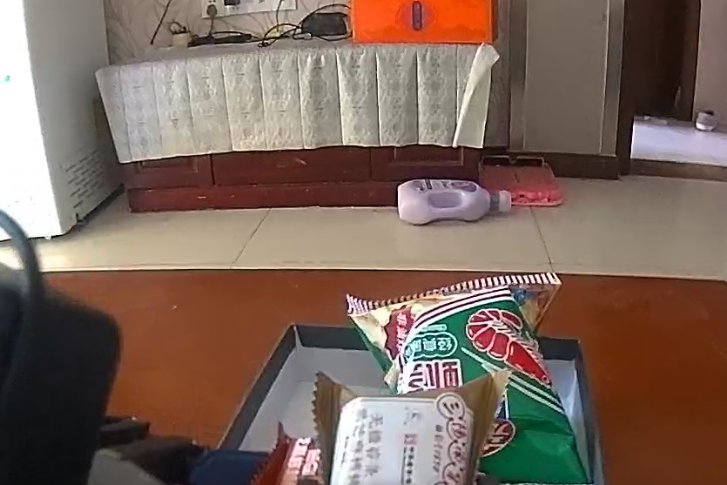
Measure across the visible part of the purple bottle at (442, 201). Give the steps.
Real span: about 33.8 cm
Endpoints: (398, 201), (511, 201)
Apparent span = 511 - 398 = 113 px
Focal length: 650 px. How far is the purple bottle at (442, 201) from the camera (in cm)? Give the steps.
Distance = focal length * real span / apparent span = 650 * 33.8 / 113 = 194.4 cm
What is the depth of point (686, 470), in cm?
32.0
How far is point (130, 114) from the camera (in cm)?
185.2
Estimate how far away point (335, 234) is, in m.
1.804
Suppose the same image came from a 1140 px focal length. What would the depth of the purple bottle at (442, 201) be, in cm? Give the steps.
Distance = focal length * real span / apparent span = 1140 * 33.8 / 113 = 341.0 cm
